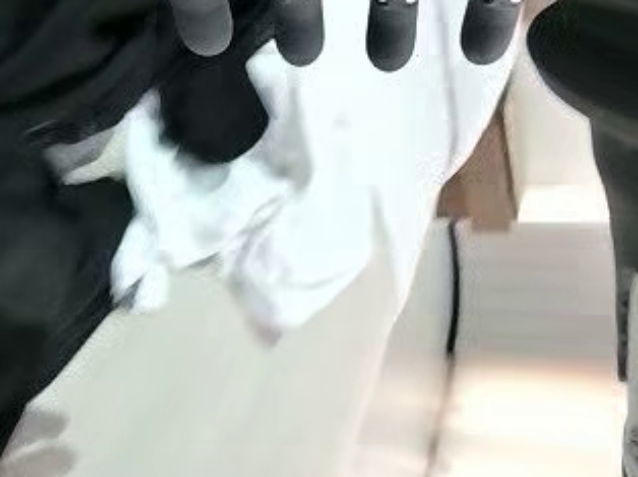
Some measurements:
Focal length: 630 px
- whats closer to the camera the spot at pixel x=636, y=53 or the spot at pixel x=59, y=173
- the spot at pixel x=636, y=53
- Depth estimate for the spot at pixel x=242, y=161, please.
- approx. 39.3 cm
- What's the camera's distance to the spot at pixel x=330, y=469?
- approx. 61.0 cm
